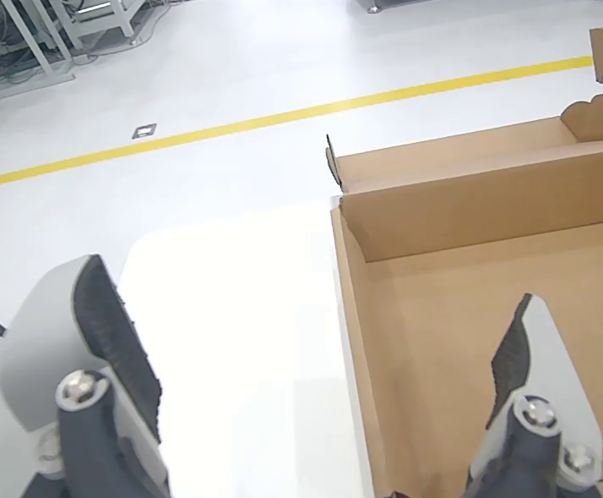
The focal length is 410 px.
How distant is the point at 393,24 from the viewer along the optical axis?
262.0cm

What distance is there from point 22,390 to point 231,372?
24.5 centimetres

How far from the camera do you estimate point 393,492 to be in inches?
6.79

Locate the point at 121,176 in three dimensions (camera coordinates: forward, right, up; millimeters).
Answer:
(2029, -891, 358)

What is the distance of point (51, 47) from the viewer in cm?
334.6

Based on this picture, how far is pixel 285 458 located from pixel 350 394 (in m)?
0.06

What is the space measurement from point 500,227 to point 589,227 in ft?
0.26

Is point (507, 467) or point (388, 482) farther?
point (388, 482)

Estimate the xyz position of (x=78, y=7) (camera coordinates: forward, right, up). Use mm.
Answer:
(3238, -1752, 1901)

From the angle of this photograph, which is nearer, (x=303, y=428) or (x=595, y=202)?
(x=303, y=428)

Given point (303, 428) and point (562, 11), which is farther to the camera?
point (562, 11)

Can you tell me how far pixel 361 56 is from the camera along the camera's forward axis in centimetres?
239.4

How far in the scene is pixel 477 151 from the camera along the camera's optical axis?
532mm

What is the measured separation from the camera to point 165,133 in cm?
221.9

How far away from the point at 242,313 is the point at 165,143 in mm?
2006

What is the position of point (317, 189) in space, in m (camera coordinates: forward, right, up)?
(1.656, 0.064, 0.237)

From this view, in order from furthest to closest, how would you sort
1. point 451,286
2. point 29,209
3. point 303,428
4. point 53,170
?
point 53,170 > point 29,209 > point 451,286 > point 303,428

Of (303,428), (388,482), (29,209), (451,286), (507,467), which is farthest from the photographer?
(29,209)

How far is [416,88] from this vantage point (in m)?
2.04

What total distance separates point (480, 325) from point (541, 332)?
214mm

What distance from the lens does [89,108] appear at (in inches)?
104.84

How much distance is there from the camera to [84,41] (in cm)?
350.9

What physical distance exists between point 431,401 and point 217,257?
24.9 cm
